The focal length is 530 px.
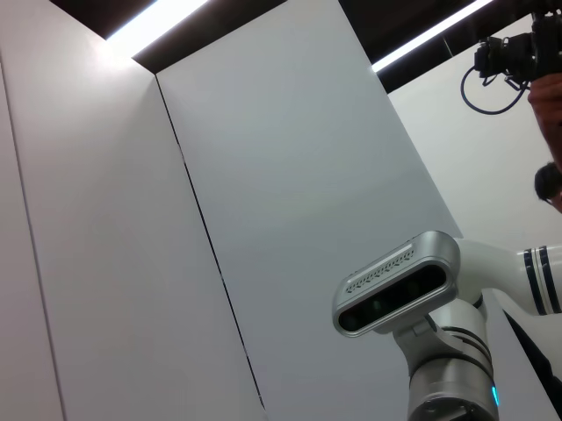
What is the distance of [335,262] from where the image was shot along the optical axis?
3.422ft

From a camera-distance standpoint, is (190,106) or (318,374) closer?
(318,374)

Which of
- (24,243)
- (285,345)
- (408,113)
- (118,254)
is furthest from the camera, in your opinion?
(408,113)

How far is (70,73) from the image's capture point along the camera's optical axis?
97.6 centimetres

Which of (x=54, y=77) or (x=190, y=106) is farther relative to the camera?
(x=190, y=106)

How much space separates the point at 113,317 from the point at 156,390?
0.417ft

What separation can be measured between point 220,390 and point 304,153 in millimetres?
496

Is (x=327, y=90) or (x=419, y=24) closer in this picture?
(x=327, y=90)

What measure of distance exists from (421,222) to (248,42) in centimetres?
58.1

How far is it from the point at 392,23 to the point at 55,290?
409.6cm

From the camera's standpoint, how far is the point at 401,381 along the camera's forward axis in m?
0.949

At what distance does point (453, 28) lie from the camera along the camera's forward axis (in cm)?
467.5

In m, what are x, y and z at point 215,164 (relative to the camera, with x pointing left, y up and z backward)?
(0.135, 0.110, -1.208)

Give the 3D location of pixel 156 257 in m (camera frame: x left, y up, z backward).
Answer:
(0.213, -0.080, -0.963)

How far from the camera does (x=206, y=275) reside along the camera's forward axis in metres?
1.103

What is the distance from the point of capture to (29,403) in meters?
0.586

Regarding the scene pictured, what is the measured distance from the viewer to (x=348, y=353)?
999mm

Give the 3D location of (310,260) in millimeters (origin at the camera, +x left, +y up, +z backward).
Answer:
(-71, -95, -1067)

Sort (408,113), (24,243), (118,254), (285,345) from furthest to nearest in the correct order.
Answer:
1. (408,113)
2. (285,345)
3. (118,254)
4. (24,243)

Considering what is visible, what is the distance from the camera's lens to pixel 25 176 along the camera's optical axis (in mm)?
746

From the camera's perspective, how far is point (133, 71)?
1229 mm

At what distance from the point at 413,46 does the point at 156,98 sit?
3607 millimetres

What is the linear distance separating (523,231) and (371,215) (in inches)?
92.95
